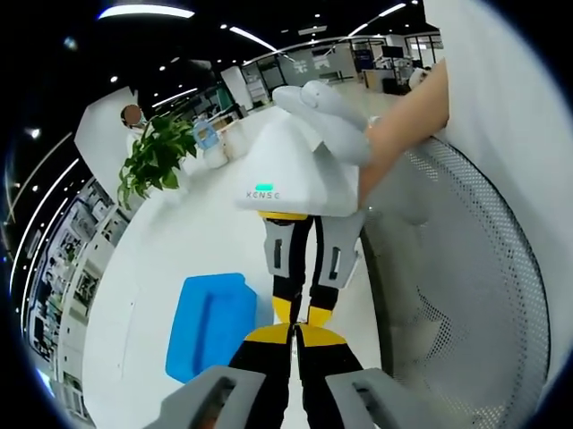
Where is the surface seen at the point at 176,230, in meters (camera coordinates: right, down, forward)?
(-0.368, -0.004, 0.492)

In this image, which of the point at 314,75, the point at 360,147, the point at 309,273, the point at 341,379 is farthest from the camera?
the point at 314,75

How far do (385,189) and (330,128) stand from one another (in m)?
0.237

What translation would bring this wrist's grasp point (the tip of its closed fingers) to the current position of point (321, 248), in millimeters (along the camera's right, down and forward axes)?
(16, -45, 32)

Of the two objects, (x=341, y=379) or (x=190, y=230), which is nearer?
(x=341, y=379)

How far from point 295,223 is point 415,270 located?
0.189 metres

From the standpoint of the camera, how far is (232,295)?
0.281 meters

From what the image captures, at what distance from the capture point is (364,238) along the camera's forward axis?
30.7 centimetres

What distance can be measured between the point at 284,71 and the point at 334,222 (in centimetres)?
589.4

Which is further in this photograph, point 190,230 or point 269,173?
point 190,230

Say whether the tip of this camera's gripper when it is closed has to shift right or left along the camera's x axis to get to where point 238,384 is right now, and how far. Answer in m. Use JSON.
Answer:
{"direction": "left", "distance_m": 0.023}

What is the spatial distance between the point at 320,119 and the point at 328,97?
11 millimetres

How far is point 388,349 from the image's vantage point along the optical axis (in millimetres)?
191

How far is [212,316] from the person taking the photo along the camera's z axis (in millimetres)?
265

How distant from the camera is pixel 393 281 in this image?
0.806 feet

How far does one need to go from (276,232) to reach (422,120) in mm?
190

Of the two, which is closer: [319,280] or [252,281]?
[319,280]

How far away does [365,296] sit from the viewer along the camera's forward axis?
0.729 ft

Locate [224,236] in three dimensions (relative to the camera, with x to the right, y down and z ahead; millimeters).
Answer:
(-160, 11, 391)

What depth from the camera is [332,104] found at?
2.52 inches

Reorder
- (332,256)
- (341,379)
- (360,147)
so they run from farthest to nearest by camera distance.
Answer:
(332,256) → (360,147) → (341,379)

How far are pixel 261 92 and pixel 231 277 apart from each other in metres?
6.137

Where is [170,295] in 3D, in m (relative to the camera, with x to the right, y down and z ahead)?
(-0.278, 0.140, 0.328)

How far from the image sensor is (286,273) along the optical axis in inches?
6.41

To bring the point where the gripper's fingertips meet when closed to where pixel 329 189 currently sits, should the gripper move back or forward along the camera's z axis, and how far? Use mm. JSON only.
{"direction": "back", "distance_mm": 25}

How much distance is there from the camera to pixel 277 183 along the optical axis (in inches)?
3.26

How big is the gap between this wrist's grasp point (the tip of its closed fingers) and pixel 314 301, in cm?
4.0
